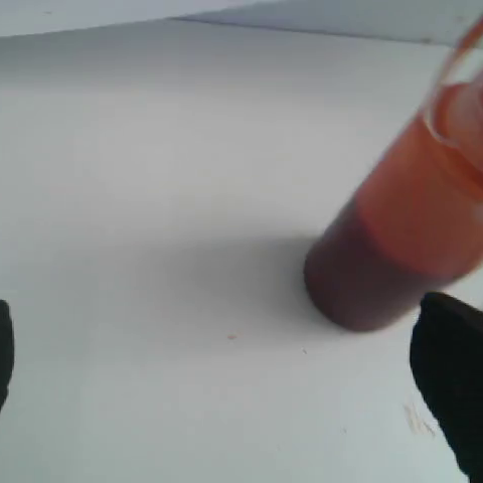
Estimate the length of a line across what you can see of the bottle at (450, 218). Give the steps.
Actual size ≈ 6.6 cm
Edges: (397, 138), (481, 264)
Size in pixels = √((481 - 397)² + (264 - 138)²) = 151 px
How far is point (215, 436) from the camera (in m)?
0.26
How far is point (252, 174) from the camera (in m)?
0.36
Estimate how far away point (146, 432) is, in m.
0.26
